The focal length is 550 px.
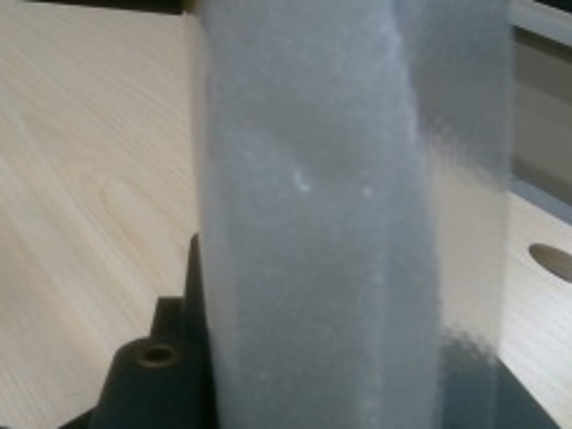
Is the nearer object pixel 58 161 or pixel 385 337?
pixel 385 337

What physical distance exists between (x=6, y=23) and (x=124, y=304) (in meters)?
0.408

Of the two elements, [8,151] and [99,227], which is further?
[8,151]

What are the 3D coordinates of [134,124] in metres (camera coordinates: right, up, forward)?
(-0.111, 0.066, 0.390)

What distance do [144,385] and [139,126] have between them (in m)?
0.344

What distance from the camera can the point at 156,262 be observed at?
260 millimetres

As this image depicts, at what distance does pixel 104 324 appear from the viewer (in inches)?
8.39

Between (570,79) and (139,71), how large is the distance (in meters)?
1.236

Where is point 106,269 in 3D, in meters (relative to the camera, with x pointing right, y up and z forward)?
(-0.083, -0.025, 0.243)

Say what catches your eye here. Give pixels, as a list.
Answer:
- pouch (344, 232)

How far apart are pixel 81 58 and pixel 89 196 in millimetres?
241

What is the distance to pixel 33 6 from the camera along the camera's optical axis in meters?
0.577

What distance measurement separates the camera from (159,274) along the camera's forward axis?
253 mm

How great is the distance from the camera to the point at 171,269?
0.849 feet

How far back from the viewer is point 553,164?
144.6cm

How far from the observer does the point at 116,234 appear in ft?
0.886

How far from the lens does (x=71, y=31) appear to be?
0.536 m

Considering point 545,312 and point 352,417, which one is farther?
point 545,312
